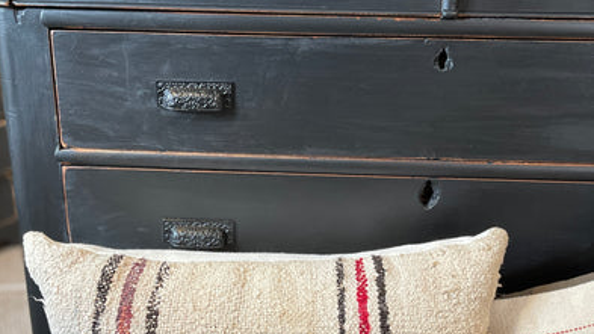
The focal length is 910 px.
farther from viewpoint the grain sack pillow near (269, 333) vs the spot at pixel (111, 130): The spot at pixel (111, 130).
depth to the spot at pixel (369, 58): 112.9 cm.
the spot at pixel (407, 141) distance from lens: 116.4 cm.
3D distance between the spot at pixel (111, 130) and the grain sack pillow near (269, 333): 35.3 cm.
